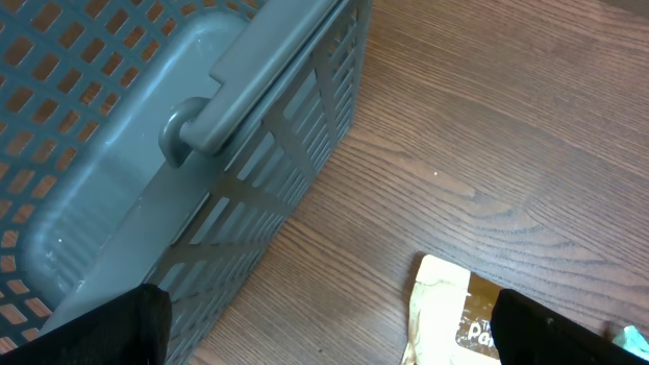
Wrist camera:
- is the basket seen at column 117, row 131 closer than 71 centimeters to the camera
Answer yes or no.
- Yes
